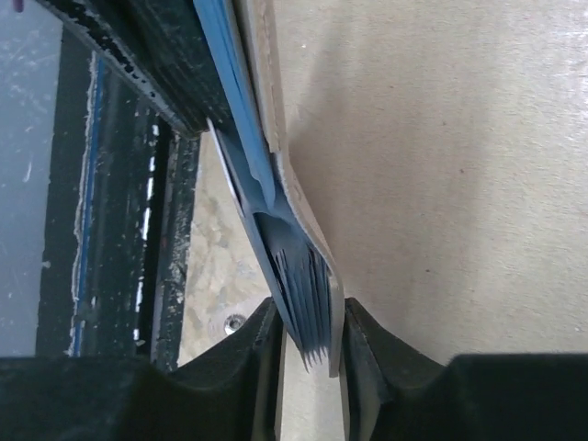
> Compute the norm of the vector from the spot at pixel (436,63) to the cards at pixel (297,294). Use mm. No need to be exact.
The distance of the spot at pixel (436,63) from the cards at pixel (297,294) is about 106 millimeters.
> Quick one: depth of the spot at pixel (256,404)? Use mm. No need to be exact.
The z-distance from the camera to the spot at pixel (256,404) is 79 millimeters.
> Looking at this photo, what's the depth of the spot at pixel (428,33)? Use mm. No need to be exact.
The spot at pixel (428,33) sits 154 millimeters from the camera.
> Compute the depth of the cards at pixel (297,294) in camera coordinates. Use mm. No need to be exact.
The distance between the lens and the cards at pixel (297,294) is 114 millimeters.
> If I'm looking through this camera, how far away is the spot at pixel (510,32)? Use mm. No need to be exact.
Along the camera's viewing axis, the spot at pixel (510,32) is 138 millimeters out.
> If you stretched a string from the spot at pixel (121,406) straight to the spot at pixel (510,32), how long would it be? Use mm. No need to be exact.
From the spot at pixel (121,406) to the spot at pixel (510,32) it is 161 millimeters.
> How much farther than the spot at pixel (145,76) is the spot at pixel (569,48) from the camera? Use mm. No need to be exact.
The difference in camera distance, the spot at pixel (569,48) minus the spot at pixel (145,76), is 39 millimeters.
